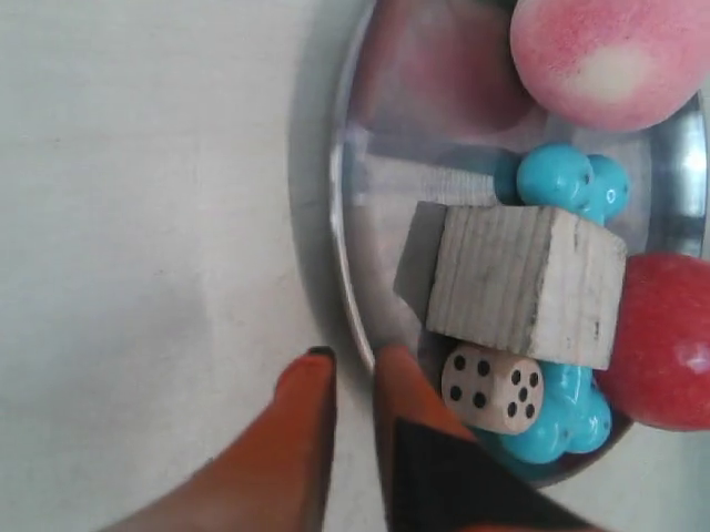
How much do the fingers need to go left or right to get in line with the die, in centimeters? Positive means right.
4.9

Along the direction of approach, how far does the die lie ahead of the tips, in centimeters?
6.8

